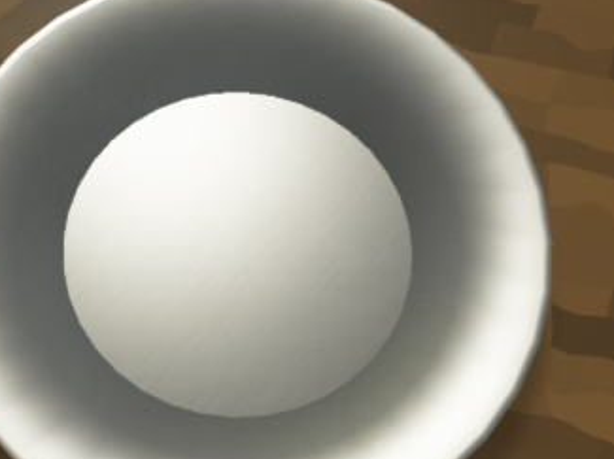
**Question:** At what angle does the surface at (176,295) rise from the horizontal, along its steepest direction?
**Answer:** 0 degrees

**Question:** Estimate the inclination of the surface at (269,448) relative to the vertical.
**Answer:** 70 degrees

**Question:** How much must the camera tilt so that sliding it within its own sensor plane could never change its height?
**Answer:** 23 degrees

